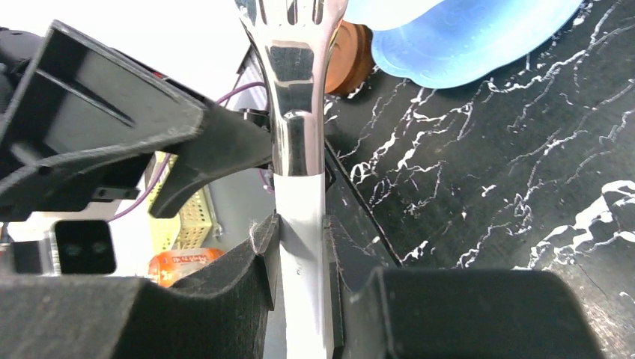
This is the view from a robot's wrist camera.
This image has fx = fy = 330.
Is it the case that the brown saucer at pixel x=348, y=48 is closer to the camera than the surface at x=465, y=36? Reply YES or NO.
NO
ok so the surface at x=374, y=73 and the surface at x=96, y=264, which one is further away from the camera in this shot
surface at x=374, y=73
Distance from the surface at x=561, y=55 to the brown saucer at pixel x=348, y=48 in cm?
24.4
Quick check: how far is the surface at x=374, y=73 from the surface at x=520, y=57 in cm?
18.5
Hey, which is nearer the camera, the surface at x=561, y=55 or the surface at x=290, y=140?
surface at x=290, y=140
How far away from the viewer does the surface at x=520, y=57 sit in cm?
31.0
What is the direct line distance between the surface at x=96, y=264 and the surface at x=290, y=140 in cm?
18.8
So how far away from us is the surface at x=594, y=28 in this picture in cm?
27.0
